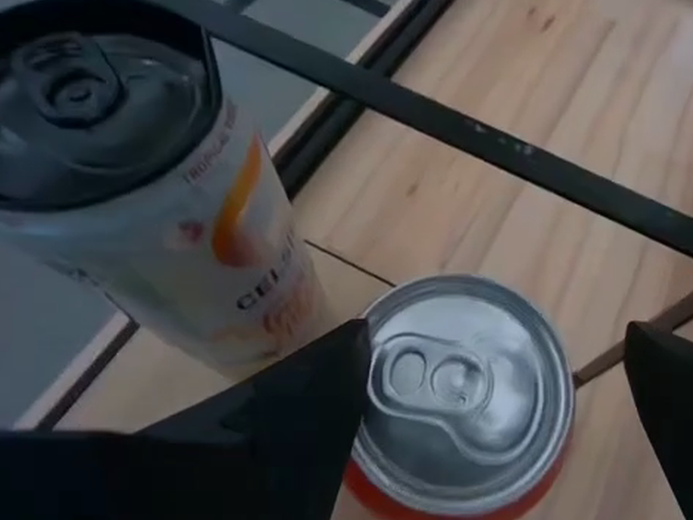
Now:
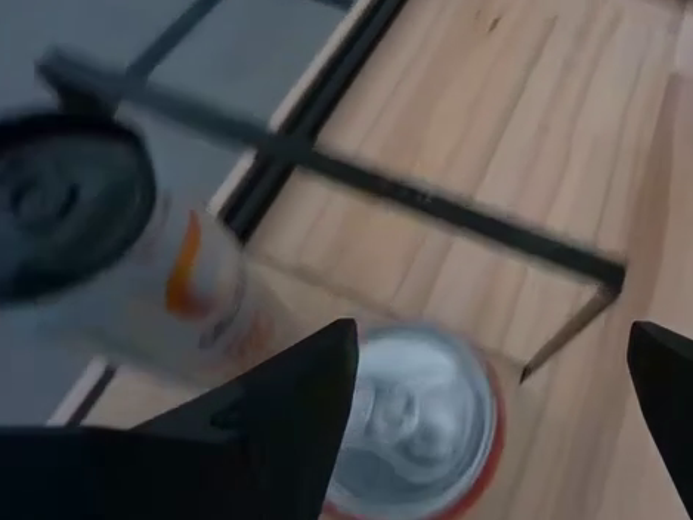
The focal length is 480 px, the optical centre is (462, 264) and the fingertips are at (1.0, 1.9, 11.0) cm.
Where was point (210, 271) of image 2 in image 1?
[264, 212]
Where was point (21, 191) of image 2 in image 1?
[63, 81]
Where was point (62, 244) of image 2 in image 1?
[107, 145]
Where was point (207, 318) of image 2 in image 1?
[254, 268]
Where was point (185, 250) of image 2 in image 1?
[242, 179]
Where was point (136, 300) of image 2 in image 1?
[182, 226]
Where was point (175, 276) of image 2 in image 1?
[228, 206]
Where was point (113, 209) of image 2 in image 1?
[169, 113]
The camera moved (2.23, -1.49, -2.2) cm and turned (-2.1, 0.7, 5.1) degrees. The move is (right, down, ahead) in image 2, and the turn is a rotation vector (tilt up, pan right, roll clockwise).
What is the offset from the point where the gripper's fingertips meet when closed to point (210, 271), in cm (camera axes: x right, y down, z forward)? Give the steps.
Same point in image 1: (264, 212)
Lens distortion: small
With the camera's turn undone = (264, 212) rotated by (2.1, -0.7, -5.1) degrees = (252, 212)
Parallax in y = 212 - 271 = -59 px
Pixels from centre = 212 - 264 = -52 px
Depth = (focal length · move down - pixels from centre · move ahead) / parallax = (480 · (-1.49) - (-52) · (-2.2)) / (-59) = (-715.2 - 114.4) / (-59) = -829.6 / (-59) = 14.1 cm
Right of the camera = (x - centre x) · depth / focal length = (210 - 462) · 14.1 / 480 = -7.4 cm
Down from the camera = (y - centre y) · depth / focal length = (271 - 264) · 14.1 / 480 = 0.2 cm
From the fingertips = (right, down, depth) - fingertips = (-7.4, 0.2, 14.1) - (1.0, 1.9, 11.0) = (-8.4, -1.7, 3.1) cm
Between the fingers? no
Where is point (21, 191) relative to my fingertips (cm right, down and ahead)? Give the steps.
Same point in image 1: (63, 81)
Lens distortion: small
With the camera's turn undone = (63, 81) rotated by (2.1, -0.7, -5.1) degrees = (32, 96)
Parallax in y = 96 - 191 = -95 px
Pixels from centre = 96 - 264 = -168 px
Depth = (focal length · move down - pixels from centre · move ahead) / parallax = (480 · (-1.49) - (-168) · (-2.2)) / (-95) = (-715.2 - 369.6) / (-95) = -1084.8 / (-95) = 11.4 cm
Right of the camera = (x - centre x) · depth / focal length = (21 - 462) · 11.4 / 480 = -10.5 cm
Down from the camera = (y - centre y) · depth / focal length = (191 - 264) · 11.4 / 480 = -1.7 cm
From the fingertips = (right, down, depth) - fingertips = (-10.5, -1.7, 11.4) - (1.0, 1.9, 11.0) = (-11.5, -3.6, 0.4) cm
Between the fingers? no
